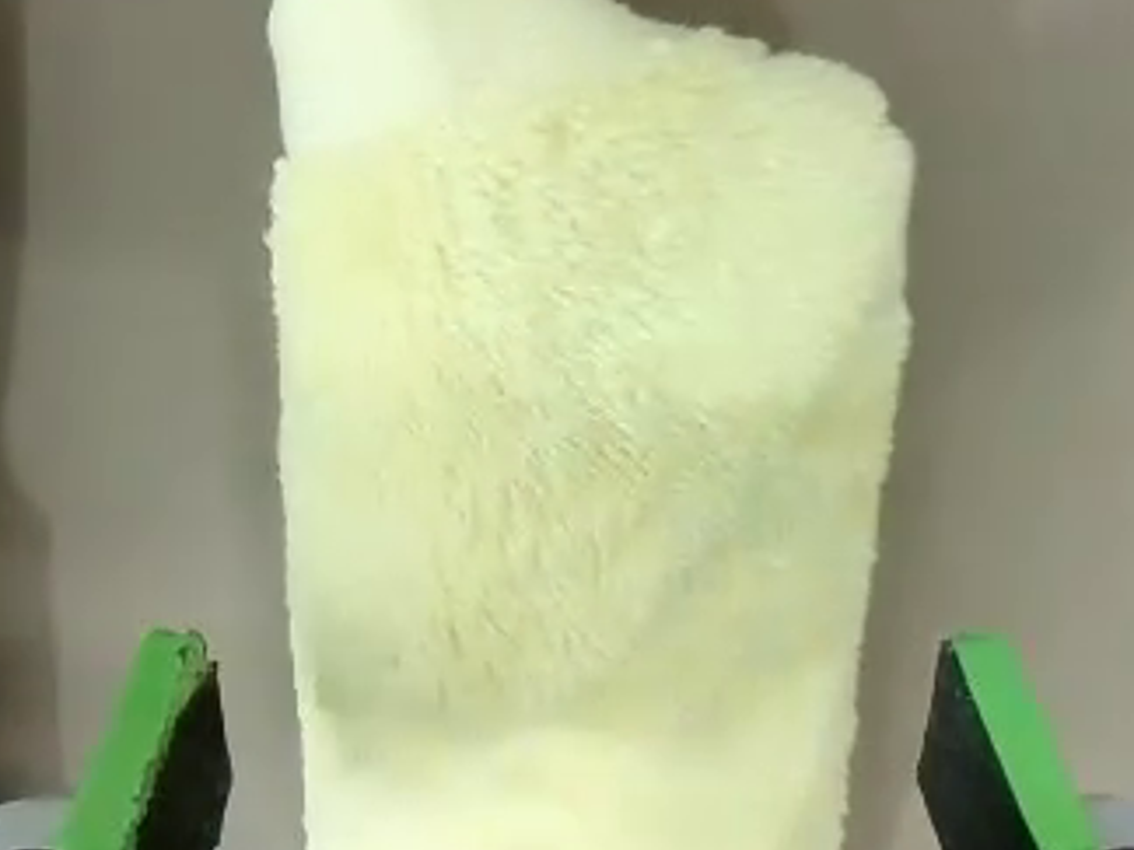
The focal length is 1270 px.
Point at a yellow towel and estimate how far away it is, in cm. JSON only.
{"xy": [586, 456], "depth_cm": 12.8}
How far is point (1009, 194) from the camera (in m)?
0.18
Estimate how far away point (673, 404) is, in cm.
12.7
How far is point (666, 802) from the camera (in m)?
0.14
